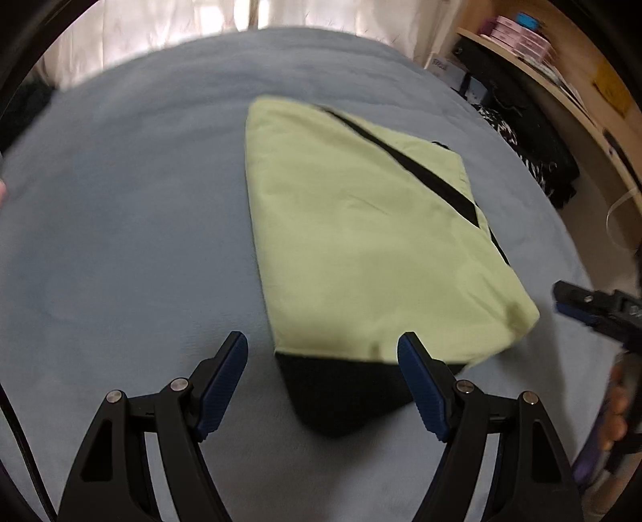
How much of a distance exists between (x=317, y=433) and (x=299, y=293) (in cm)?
10.4

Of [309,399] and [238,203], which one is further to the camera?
[238,203]

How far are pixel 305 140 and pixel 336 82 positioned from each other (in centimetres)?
32.1

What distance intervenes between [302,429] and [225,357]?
4.05 inches

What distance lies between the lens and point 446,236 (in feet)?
0.747

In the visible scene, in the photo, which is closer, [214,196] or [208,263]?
[208,263]

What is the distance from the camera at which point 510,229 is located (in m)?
0.299

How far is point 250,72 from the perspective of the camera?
0.364m

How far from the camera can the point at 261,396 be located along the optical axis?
15.9cm

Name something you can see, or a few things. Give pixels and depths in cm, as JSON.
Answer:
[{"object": "blue-grey bed", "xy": [120, 240], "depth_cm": 19.0}]

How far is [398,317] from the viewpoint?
0.560ft

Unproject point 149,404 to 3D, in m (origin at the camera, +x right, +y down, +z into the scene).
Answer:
(-0.059, 0.046, 0.062)

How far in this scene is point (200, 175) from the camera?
239 millimetres

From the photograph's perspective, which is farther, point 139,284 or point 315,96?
point 315,96

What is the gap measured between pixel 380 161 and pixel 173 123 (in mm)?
304

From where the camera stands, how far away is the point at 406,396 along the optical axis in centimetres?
17.3

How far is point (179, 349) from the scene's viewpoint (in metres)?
0.164

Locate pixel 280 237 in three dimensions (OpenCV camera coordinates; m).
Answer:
(-0.027, -0.024, 0.168)
